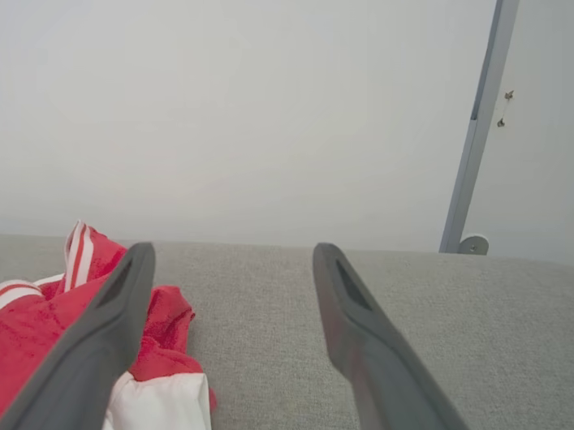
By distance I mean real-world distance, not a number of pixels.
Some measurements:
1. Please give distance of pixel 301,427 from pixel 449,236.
They're about 433 mm apart.
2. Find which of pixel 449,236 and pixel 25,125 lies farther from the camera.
Pixel 449,236 is farther.
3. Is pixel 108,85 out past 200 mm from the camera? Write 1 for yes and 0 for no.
1
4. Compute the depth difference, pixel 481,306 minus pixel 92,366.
It's 275 mm deeper.
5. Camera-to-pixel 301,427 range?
Around 237 mm.
